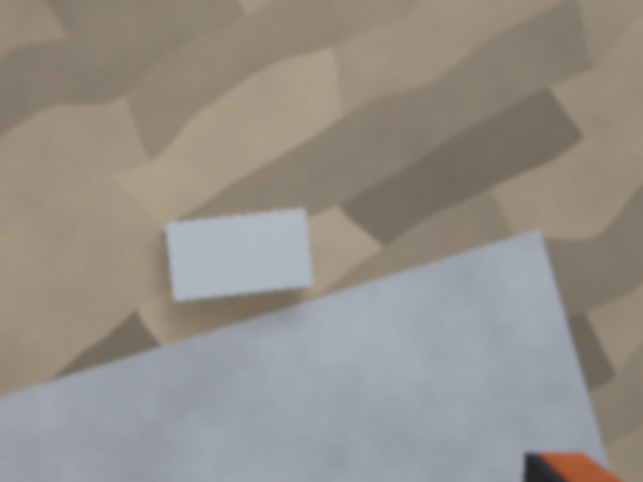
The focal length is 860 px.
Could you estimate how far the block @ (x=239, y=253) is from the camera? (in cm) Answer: The distance from the camera to the block @ (x=239, y=253) is 37.0 cm.
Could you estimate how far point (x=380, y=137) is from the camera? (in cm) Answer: The distance from the camera to point (x=380, y=137) is 39.5 cm.
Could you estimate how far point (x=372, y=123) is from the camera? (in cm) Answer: The distance from the camera to point (x=372, y=123) is 39.4 cm.
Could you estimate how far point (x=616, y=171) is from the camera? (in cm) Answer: The distance from the camera to point (x=616, y=171) is 41.0 cm.
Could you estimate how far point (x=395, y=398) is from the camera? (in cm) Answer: The distance from the camera to point (x=395, y=398) is 40.0 cm.
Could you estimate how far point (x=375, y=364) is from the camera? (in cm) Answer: The distance from the camera to point (x=375, y=364) is 39.9 cm.
